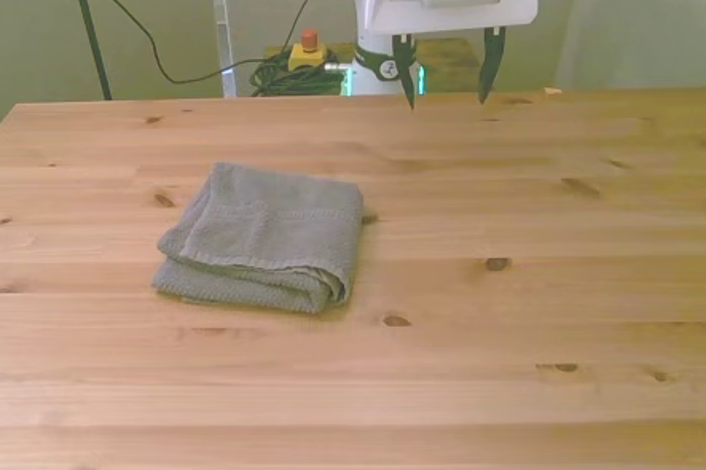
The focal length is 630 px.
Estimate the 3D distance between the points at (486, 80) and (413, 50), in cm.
9.9
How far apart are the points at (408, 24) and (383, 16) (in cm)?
3.1
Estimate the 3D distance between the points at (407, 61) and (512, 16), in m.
0.127
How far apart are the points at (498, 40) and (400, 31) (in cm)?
11.6
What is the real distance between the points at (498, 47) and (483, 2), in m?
0.061
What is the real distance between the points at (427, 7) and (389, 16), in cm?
4.4
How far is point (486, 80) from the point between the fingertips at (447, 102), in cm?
5.5
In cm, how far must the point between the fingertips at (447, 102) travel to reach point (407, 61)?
8.1
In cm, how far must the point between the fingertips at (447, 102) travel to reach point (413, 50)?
8.8
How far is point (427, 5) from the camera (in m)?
0.714
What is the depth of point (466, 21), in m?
0.721
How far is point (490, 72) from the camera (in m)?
0.756
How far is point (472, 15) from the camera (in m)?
0.718
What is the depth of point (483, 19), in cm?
72.0
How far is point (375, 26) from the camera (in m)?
0.725
